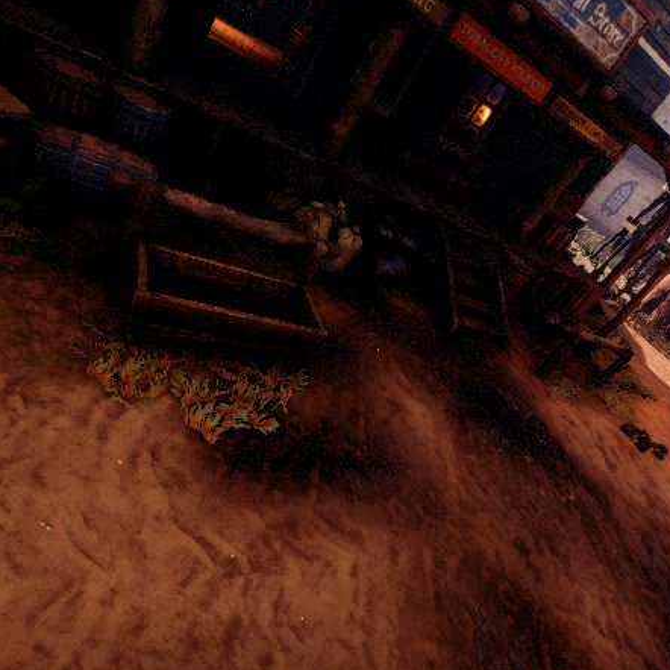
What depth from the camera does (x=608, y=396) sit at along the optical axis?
780 centimetres

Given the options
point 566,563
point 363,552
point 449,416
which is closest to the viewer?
point 363,552

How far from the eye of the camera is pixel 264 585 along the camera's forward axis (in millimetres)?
2815

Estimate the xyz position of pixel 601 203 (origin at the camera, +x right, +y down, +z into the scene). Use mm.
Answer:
(17804, -8799, 30846)

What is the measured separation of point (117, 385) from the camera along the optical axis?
3.31m

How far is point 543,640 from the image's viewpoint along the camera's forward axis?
346 cm

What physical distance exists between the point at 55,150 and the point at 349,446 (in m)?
3.47

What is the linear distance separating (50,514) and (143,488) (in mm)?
460

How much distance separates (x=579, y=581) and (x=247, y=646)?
301 centimetres

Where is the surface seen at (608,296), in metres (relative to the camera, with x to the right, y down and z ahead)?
(8.83, -1.27, 15.07)

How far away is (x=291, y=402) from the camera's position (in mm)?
4029

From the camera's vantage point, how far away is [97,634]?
230 cm

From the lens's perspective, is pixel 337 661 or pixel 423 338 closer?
pixel 337 661

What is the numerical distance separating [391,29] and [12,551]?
5.88 metres

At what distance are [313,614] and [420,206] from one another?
5.69m

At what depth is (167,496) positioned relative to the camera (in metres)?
2.91

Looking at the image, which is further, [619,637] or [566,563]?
[566,563]

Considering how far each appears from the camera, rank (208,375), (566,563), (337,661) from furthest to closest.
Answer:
(566,563) → (208,375) → (337,661)

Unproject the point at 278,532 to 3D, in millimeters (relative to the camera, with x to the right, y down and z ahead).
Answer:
(-336, 1194, 3084)

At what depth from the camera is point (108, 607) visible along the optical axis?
7.83ft

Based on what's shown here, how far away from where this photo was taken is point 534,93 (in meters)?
6.34

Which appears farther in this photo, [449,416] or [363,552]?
[449,416]

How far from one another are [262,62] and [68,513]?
31.9 ft
